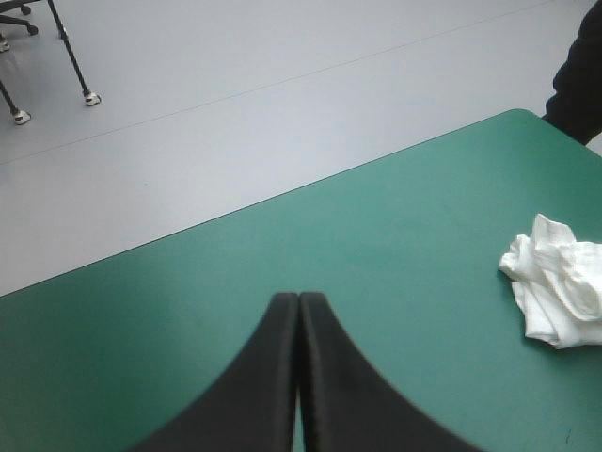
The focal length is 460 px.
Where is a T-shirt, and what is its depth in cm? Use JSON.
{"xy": [560, 292], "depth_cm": 60.7}
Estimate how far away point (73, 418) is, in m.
0.559
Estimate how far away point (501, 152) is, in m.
0.874
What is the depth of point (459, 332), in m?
0.612
